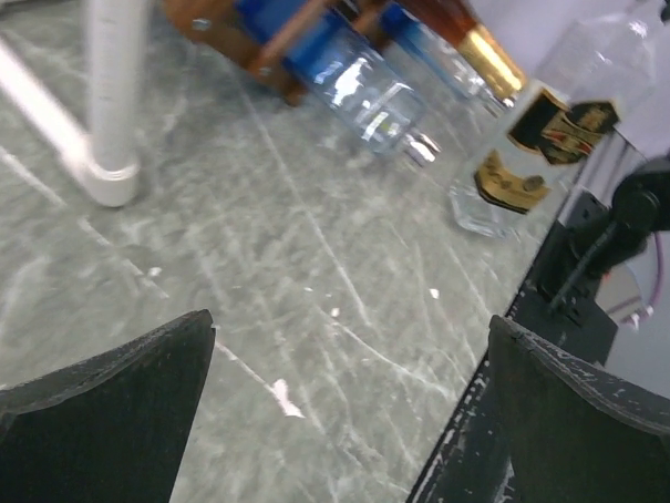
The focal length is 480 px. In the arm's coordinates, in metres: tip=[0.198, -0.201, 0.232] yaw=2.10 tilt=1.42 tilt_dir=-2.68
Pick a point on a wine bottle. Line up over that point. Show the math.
Wine bottle: pixel (593, 80)
Spot straight below the gripper: (225, 438)
Offset right in the picture ≈ 0.197 m
Offset up in the picture ≈ 0.242 m
Picture right, in the arm's axes = (cos(yaw), sin(yaw)) = (cos(2.10), sin(2.10)) = (-0.505, 0.863)
Picture up, in the arm's axes = (-sin(yaw), cos(yaw)) = (-0.863, -0.505)
Move = offset right × picture right + offset up × picture up = 0.197 × (-0.505, 0.863) + 0.242 × (-0.863, -0.505) = (-0.308, 0.048) m
New position = tip + move = (0.198, -0.201) + (-0.308, 0.048) = (-0.110, -0.153) m
Distance to move = √((-0.308)² + 0.048²) = 0.312 m
Lined up before the move (within 0.02 m)? 0.312 ≥ 0.02, so no
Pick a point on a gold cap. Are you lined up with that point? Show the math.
Gold cap: pixel (482, 52)
Spot straight below the gripper: (225, 438)
Offset right in the picture ≈ 0.141 m
Offset up in the picture ≈ 0.303 m
Picture right, in the arm's axes = (cos(yaw), sin(yaw)) = (cos(2.10), sin(2.10)) = (-0.505, 0.863)
Picture up, in the arm's axes = (-sin(yaw), cos(yaw)) = (-0.863, -0.505)
Move = offset right × picture right + offset up × picture up = 0.141 × (-0.505, 0.863) + 0.303 × (-0.863, -0.505) = (-0.333, -0.031) m
New position = tip + move = (0.198, -0.201) + (-0.333, -0.031) = (-0.135, -0.232) m
Distance to move = √((-0.333)² + (-0.031)²) = 0.334 m
Lined up (within 0.02 m)? 0.334 ≥ 0.02, so no
